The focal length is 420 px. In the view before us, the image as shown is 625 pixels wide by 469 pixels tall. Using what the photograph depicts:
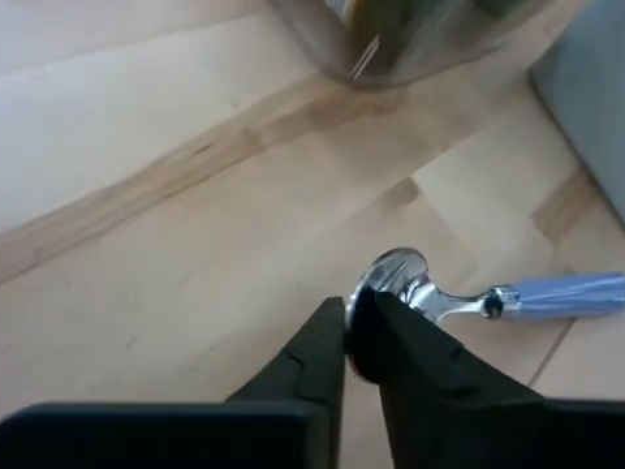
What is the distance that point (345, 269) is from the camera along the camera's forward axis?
0.451ft

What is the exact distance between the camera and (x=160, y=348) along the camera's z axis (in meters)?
0.11

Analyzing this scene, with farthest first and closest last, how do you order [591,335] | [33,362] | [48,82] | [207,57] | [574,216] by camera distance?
[574,216], [591,335], [207,57], [48,82], [33,362]

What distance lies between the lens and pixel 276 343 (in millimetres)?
119

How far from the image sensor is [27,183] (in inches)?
4.35

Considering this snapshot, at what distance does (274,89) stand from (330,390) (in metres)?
0.12

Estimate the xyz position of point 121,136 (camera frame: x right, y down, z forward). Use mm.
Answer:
(-57, -29, 126)

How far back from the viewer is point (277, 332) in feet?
0.40

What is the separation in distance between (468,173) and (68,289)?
15.2 cm

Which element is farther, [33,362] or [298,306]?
[298,306]

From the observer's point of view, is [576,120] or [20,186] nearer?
[20,186]

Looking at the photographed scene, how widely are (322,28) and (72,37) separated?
0.289 feet

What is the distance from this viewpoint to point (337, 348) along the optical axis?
76 mm

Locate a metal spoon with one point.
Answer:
(486,302)

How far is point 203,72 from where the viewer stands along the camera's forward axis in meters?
0.15

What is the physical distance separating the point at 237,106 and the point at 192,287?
66mm

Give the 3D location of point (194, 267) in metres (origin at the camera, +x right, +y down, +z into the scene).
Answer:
(-0.033, 0.009, 0.118)

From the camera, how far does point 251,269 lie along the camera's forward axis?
0.410ft
